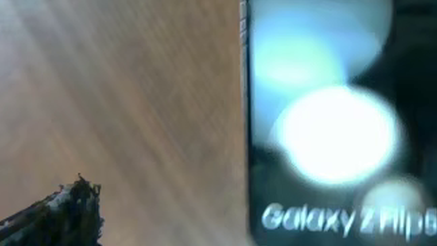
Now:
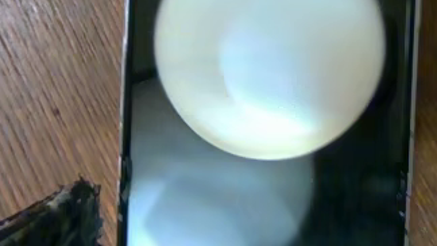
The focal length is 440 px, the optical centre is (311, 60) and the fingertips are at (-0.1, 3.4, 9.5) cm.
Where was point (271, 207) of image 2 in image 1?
[360, 33]
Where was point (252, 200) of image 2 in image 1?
[344, 29]
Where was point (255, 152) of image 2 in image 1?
out of view
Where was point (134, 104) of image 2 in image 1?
out of view
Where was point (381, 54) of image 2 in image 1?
out of view
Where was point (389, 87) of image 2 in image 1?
out of view
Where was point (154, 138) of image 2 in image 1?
out of view
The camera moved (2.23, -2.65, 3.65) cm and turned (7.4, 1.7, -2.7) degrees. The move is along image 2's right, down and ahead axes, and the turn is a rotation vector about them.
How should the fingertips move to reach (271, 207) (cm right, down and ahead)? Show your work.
Match in image 1: (360, 33)
Lens distortion: small
Without the rotation = (360, 33) rotated by (-7.4, -1.7, 2.7) degrees = (347, 92)
Disparity in y = 92 - 207 = -115 px
Pixels from centre = 92 - 60 = 32 px
Depth = (focal length * move down - pixels from centre * move ahead) / disparity = (440 * (-2.65) - 32 * 3.65) / (-115) = (-1166 - 116.8) / (-115) = -1282.8 / (-115) = 11.2 cm
Right of the camera = (x - centre x) * depth / focal length = (271 - 311) * 11.2 / 440 = -1.0 cm
Down from the camera = (y - centre y) * depth / focal length = (207 - 60) * 11.2 / 440 = 3.7 cm
From the fingertips = (right, down, depth) - fingertips = (-1.0, 3.7, 11.2) - (-0.1, 3.4, 9.5) = (-0.9, 0.3, 1.7) cm
Between the fingers? maybe
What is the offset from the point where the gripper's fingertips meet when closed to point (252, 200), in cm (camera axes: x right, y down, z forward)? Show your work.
Match in image 1: (344, 29)
Lens distortion: small
Without the rotation = (344, 29) rotated by (-7.4, -1.7, 2.7) degrees = (331, 87)
Disparity in y = 87 - 200 = -113 px
Pixels from centre = 87 - 60 = 27 px
Depth = (focal length * move down - pixels from centre * move ahead) / disparity = (440 * (-2.65) - 27 * 3.65) / (-113) = (-1166 - 98.55) / (-113) = -1264.55 / (-113) = 11.2 cm
Right of the camera = (x - centre x) * depth / focal length = (252 - 311) * 11.2 / 440 = -1.5 cm
Down from the camera = (y - centre y) * depth / focal length = (200 - 60) * 11.2 / 440 = 3.6 cm
From the fingertips = (right, down, depth) - fingertips = (-1.5, 3.6, 11.2) - (-0.1, 3.4, 9.5) = (-1.4, 0.2, 1.7) cm
Between the fingers? maybe
